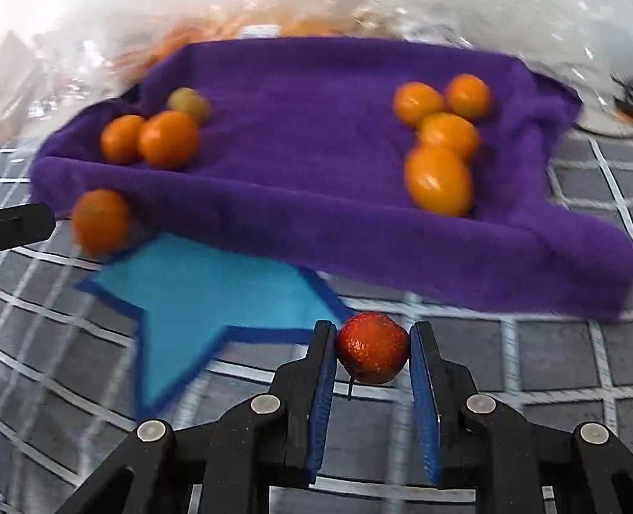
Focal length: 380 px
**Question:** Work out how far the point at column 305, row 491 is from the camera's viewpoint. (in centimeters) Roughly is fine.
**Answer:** 12

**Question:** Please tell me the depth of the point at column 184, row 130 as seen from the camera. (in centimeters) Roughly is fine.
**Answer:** 23

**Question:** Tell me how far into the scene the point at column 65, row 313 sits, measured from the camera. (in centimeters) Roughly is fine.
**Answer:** 18

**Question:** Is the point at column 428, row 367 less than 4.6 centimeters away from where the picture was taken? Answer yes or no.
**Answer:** no

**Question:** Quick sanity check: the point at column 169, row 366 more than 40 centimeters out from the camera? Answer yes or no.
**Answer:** no

